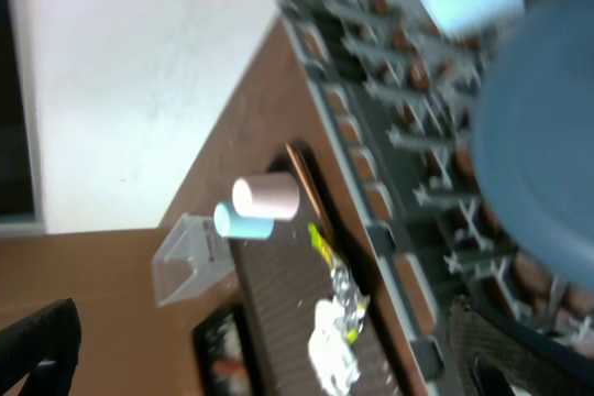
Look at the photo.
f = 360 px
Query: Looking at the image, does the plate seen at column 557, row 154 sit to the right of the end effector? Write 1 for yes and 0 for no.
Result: 1
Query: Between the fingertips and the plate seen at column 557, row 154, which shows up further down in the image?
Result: The fingertips
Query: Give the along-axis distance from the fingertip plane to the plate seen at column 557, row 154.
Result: About 104 mm
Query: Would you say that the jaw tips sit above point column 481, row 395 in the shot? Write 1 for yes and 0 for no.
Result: 1
